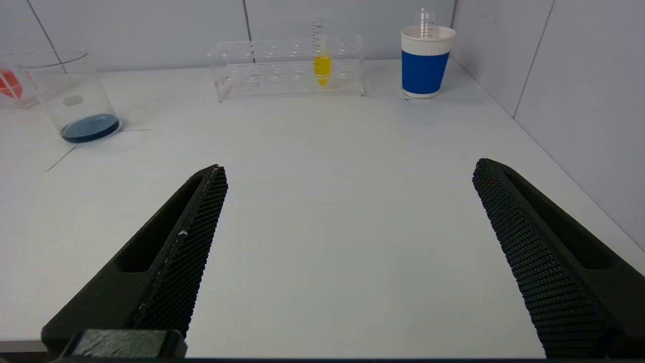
Looking through the camera, pixel (504, 223) is about 10.4 cm away.
The camera is separated from pixel (125, 126) by 47.7 cm.
Measured point to point, pixel (222, 229) and pixel (282, 185) are 8.0 cm apart.
The distance between the camera and pixel (91, 334) comes out to 6.2 cm.
Comparing how far pixel (222, 229) and pixel (9, 130) are from the camera, the nearer is pixel (222, 229).
